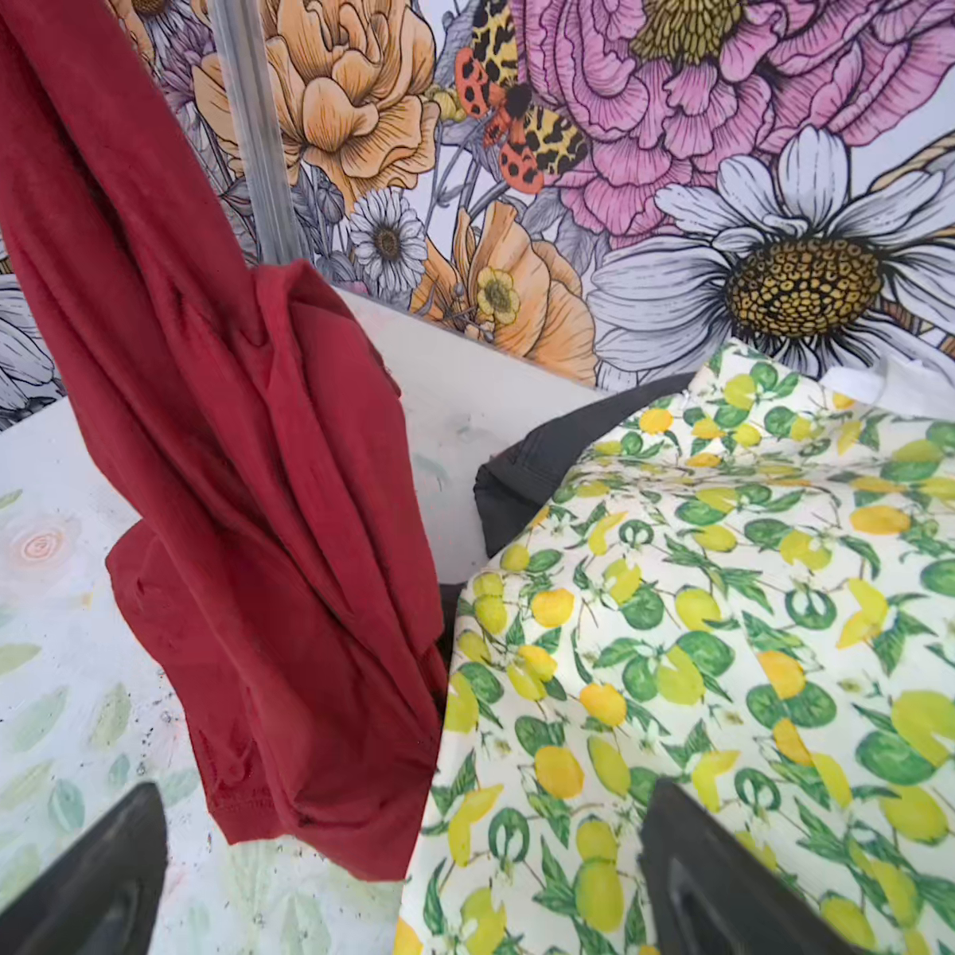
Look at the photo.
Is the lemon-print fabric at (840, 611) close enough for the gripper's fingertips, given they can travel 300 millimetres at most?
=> yes
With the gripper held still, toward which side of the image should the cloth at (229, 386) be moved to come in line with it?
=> right
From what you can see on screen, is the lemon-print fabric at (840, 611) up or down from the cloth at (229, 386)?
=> down
